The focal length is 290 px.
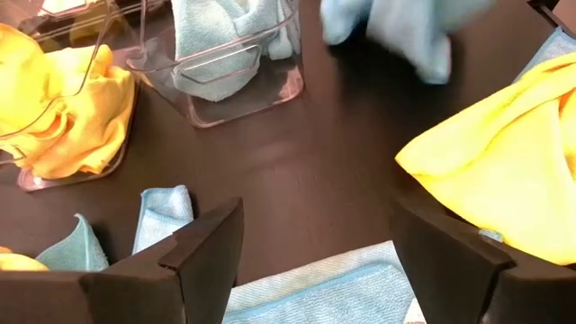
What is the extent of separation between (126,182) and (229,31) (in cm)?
20.4

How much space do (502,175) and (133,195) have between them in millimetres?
354

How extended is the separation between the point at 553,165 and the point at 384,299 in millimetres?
152

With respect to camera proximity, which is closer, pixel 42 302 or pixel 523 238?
pixel 42 302

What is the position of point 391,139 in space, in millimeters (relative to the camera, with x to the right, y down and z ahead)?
(102, -25, 292)

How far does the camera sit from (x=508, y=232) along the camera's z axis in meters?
0.212

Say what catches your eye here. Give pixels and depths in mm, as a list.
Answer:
- flat teal towel (315,288): 231 mm

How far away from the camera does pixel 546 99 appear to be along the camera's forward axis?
23.4 centimetres

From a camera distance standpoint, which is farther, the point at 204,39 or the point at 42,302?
the point at 204,39

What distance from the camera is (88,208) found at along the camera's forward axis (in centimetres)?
32.6

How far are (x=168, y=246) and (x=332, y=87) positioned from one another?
30.3cm

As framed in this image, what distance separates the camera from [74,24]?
506mm

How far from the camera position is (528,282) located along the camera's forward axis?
50 mm

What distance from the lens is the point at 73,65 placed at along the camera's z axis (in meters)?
0.319

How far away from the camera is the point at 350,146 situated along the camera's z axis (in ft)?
0.979

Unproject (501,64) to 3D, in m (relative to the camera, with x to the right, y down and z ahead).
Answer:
(0.228, -0.108, 0.310)

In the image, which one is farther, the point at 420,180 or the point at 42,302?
the point at 420,180

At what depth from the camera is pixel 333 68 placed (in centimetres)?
35.5
